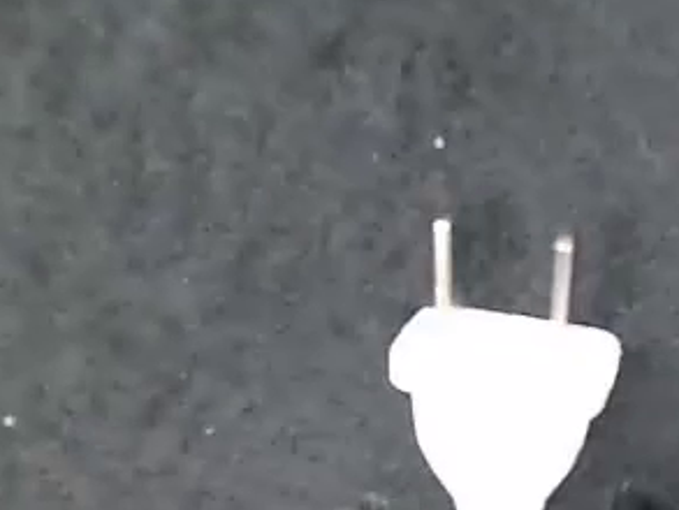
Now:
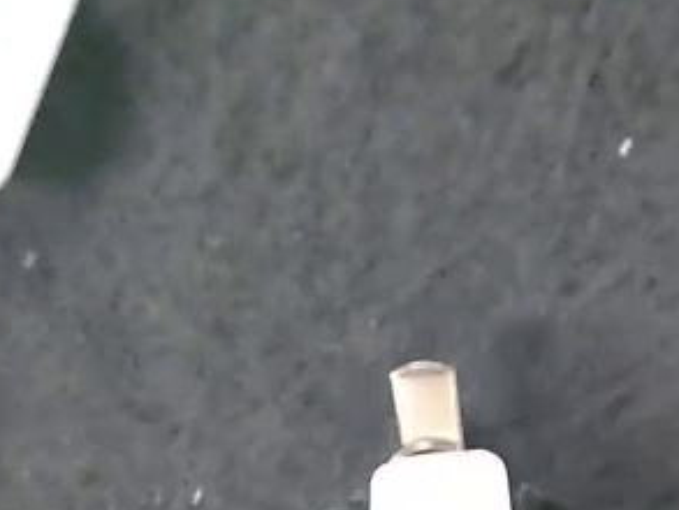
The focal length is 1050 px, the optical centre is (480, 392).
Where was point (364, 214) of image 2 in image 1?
[180, 172]
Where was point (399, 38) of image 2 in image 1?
[221, 4]
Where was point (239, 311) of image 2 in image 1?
[53, 249]
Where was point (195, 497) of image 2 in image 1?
[6, 423]
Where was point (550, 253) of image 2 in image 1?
[360, 237]
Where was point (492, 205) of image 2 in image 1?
[306, 182]
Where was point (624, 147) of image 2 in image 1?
[438, 144]
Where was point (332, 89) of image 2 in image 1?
[152, 44]
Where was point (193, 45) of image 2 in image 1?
out of view
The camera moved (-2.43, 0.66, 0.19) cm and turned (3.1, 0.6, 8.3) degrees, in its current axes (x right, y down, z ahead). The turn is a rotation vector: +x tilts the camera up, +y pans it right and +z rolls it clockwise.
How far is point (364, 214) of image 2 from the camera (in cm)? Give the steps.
Match in image 1: (180, 172)
Lens distortion: small
Corrected for the turn = (180, 172) rotated by (-3.1, -0.6, -8.3) degrees = (146, 276)
Parallax in x = 146 - 364 = -218 px
Pixels from centre = 146 - 480 = -334 px
Depth = (focal length * move right - pixels from centre * move ahead) / parallax = (1050 * (-2.43) - (-334) * 0.19) / (-218) = (-2551.5 - (-63.46)) / (-218) = -2488.04 / (-218) = 11.4 cm
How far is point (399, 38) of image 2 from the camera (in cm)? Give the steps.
Match in image 1: (221, 4)
Lens distortion: small
Corrected for the turn = (221, 4) rotated by (-3.1, -0.6, -8.3) degrees = (165, 107)
Parallax in x = 165 - 399 = -234 px
Pixels from centre = 165 - 480 = -315 px
Depth = (focal length * move right - pixels from centre * move ahead) / parallax = (1050 * (-2.43) - (-315) * 0.19) / (-234) = (-2551.5 - (-59.85)) / (-234) = -2491.65 / (-234) = 10.6 cm
